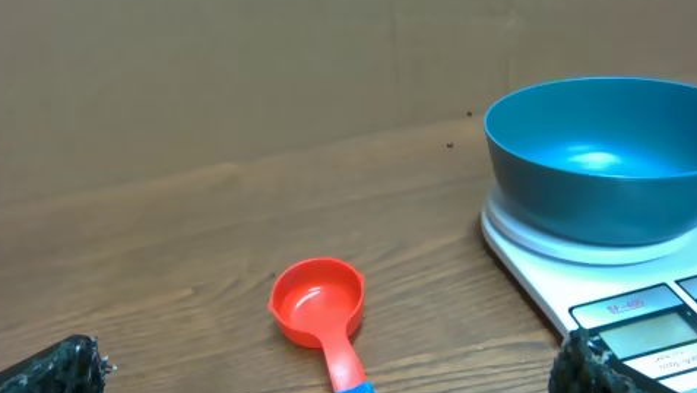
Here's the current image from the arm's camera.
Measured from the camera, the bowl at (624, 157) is 39 cm away.
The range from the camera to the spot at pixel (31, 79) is 52 cm.
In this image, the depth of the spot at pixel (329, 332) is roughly 30 cm.
